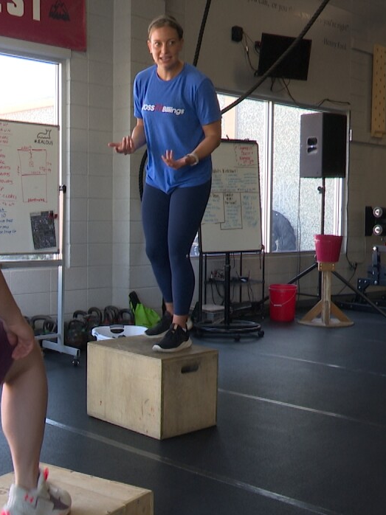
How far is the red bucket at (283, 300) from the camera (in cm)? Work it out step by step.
Edge pixels: (283, 283), (283, 323)
Physical size: about 35.3 cm
Size in pixels = 323 - 283 = 40 px
Focal length: about 690 px
Depth = focal length * physical size / size in pixels = 690 * 35.3 / 40 = 608.9 cm
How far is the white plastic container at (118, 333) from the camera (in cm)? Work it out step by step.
Edge pixels: (91, 334), (146, 328)
Physical size: about 36.1 cm
Size in pixels = sqrt((146 - 91)^2 + (334 - 328)^2) = 55 px
Depth = focal length * physical size / size in pixels = 690 * 36.1 / 55 = 452.9 cm
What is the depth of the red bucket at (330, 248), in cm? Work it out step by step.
Edge pixels: (328, 234), (328, 263)
Physical size: about 24.0 cm
Size in pixels = 263 - 234 = 29 px
Depth = focal length * physical size / size in pixels = 690 * 24.0 / 29 = 571.0 cm
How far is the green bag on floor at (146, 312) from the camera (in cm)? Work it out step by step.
Edge pixels: (128, 295), (158, 321)
Physical size: about 30.0 cm
Size in pixels = sqrt((158 - 128)^2 + (321 - 295)^2) = 40 px
Depth = focal length * physical size / size in pixels = 690 * 30.0 / 40 = 517.5 cm
